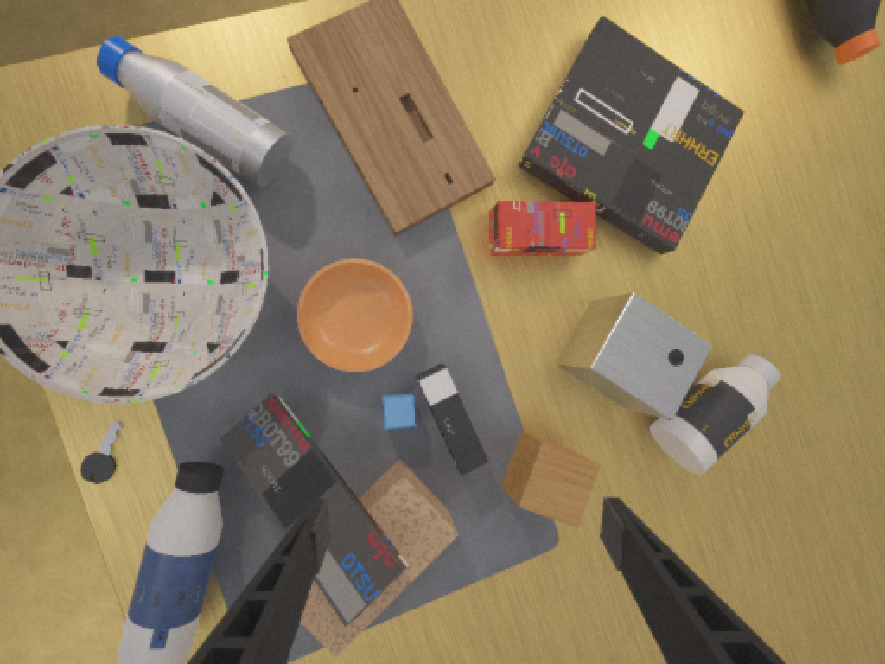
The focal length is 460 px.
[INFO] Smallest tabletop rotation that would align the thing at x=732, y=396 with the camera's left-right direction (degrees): 39°
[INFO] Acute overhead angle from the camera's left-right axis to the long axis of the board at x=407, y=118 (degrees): 60°
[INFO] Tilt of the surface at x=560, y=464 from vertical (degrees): 90°
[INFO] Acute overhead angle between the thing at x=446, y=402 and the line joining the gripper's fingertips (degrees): 66°
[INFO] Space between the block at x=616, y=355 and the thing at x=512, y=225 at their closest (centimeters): 4 cm
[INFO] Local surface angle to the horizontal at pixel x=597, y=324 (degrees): 90°
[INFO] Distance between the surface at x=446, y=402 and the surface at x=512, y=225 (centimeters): 15 cm
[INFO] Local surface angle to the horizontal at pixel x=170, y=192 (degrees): 46°
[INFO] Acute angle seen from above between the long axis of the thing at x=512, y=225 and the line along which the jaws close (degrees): 1°
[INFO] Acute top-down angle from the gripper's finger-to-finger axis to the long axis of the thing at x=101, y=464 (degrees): 68°
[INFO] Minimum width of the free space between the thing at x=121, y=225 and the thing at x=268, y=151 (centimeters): 2 cm
